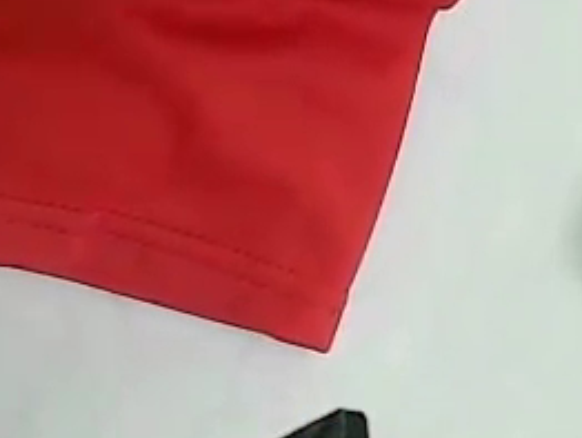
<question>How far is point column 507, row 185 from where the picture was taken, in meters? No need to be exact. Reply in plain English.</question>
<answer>In this image, the depth of point column 507, row 185 is roughly 0.24 m.</answer>
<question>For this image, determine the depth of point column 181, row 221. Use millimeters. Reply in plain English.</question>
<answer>Point column 181, row 221 appears at a camera distance of 236 mm.</answer>
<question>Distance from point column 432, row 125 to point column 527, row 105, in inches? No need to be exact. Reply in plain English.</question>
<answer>The distance from point column 527, row 105 to point column 432, row 125 is 1 in.</answer>
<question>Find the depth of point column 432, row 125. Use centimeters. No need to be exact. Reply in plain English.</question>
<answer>The range from the camera to point column 432, row 125 is 24 cm.</answer>
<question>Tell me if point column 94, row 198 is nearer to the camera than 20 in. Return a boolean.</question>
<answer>true</answer>
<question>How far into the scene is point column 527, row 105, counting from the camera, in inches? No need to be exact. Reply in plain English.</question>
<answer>Seen from the camera, point column 527, row 105 lies at a depth of 9 in.</answer>
